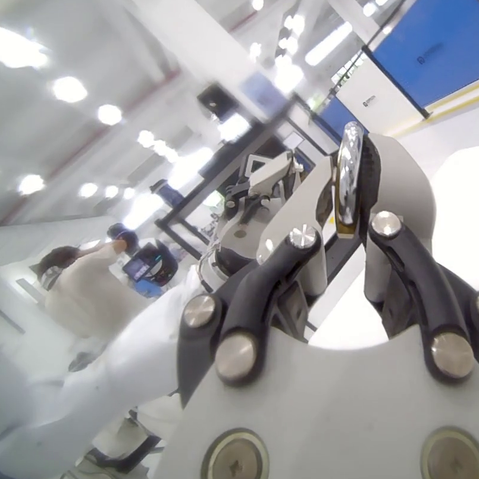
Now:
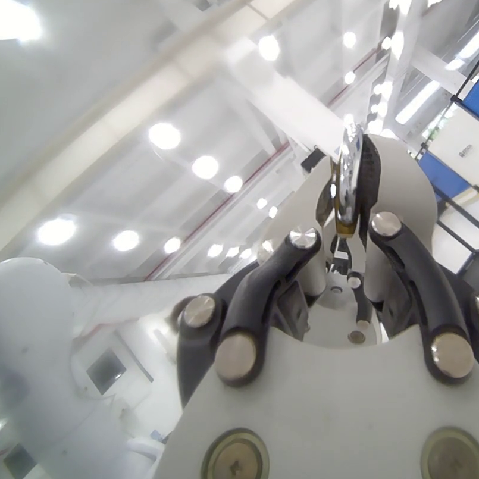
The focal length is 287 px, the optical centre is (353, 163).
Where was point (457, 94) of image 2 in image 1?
[368, 44]
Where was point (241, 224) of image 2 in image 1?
[120, 161]
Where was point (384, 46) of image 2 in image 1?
out of view
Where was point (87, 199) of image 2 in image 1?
out of view
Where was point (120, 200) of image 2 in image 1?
out of view
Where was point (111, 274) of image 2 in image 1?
out of view
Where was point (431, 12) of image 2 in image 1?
out of view
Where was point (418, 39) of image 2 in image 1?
out of view
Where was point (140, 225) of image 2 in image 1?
out of view
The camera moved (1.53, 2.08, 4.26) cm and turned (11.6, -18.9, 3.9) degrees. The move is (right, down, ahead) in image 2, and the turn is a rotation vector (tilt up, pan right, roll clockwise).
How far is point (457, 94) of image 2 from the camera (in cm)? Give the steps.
Same point in image 1: (368, 44)
Lens distortion: small
Without the rotation = (368, 44) rotated by (-11.6, 18.9, -3.9) degrees = (458, 98)
Parallax in y = 98 − 94 = 4 px, too small to triangulate
Depth ≈ 303.3 cm
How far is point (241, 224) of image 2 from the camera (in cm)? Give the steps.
Same point in image 1: (120, 161)
Lens distortion: too large to triangulate
Depth ≈ 575.9 cm
